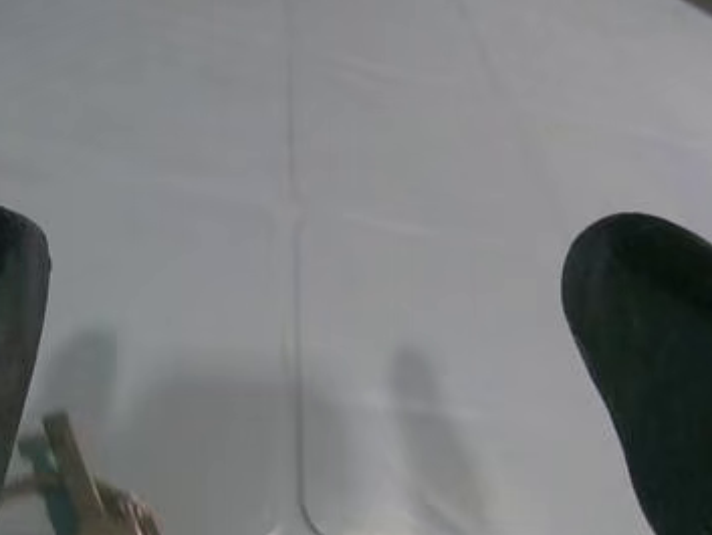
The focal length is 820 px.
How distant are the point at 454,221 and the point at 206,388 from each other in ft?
0.435

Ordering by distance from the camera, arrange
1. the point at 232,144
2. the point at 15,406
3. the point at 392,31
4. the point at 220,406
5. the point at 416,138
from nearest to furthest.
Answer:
the point at 15,406 → the point at 220,406 → the point at 232,144 → the point at 416,138 → the point at 392,31

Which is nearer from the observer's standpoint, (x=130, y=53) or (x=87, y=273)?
(x=87, y=273)

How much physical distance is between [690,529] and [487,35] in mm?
396

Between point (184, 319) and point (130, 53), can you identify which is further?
point (130, 53)

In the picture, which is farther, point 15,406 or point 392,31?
point 392,31

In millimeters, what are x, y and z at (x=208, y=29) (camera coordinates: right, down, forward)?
(-60, -97, 326)

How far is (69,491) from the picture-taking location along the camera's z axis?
6.24 inches

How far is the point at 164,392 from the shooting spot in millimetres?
189

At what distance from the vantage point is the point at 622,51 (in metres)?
0.526

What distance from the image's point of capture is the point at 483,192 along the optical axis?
1.053ft

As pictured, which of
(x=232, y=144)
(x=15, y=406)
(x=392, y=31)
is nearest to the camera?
(x=15, y=406)

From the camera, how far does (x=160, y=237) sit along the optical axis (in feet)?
0.741

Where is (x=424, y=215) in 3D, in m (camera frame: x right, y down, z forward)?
(0.023, -0.018, 0.291)

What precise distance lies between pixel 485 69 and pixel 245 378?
0.851 ft

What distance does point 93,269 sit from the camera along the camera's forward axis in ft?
0.676

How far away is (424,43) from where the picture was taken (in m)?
0.407

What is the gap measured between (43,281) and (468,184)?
0.238 metres

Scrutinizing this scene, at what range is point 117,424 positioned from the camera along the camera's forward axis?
177mm

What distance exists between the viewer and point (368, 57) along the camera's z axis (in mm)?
367

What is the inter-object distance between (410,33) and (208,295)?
23.7 centimetres

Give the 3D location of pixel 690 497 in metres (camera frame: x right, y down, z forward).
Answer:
(0.032, 0.022, 0.085)
